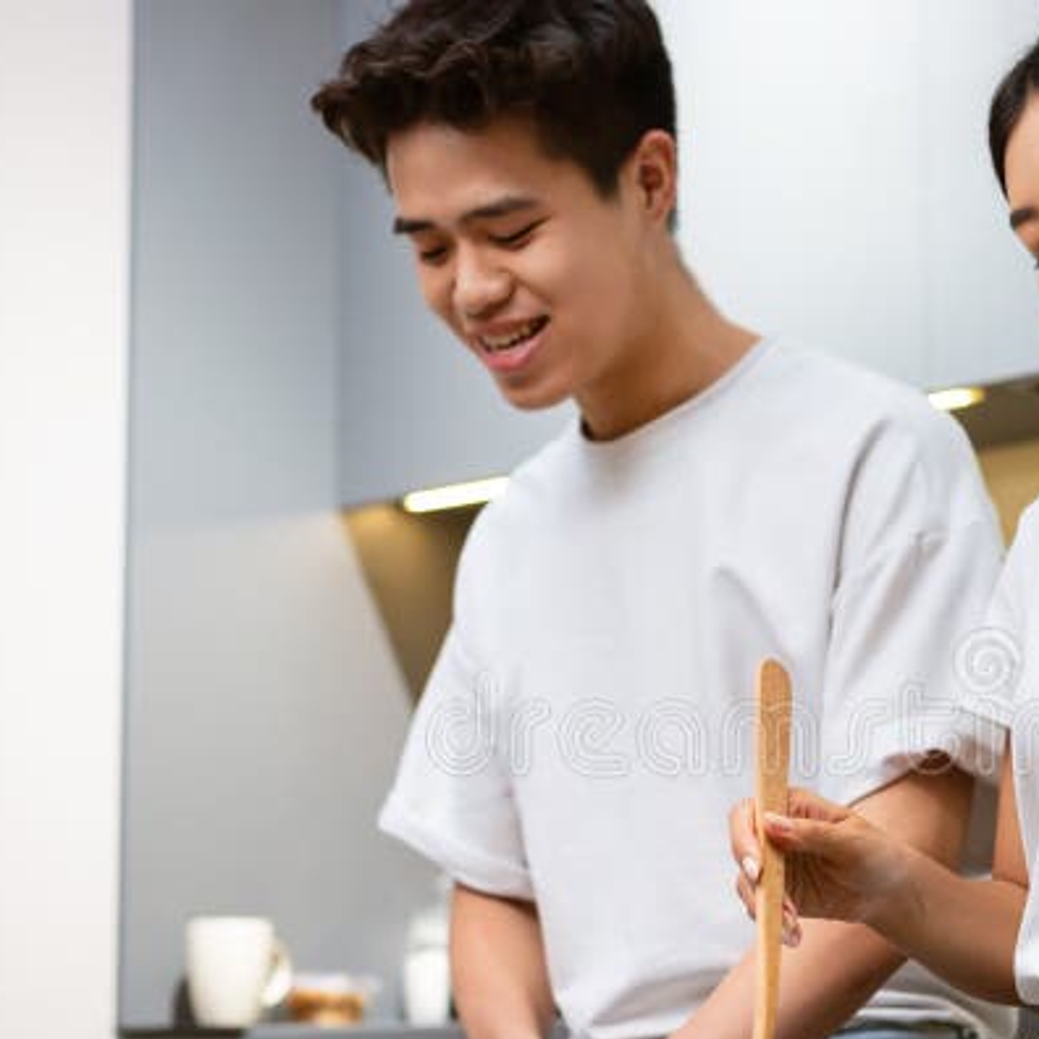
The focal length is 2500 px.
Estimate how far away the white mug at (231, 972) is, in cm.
341.6
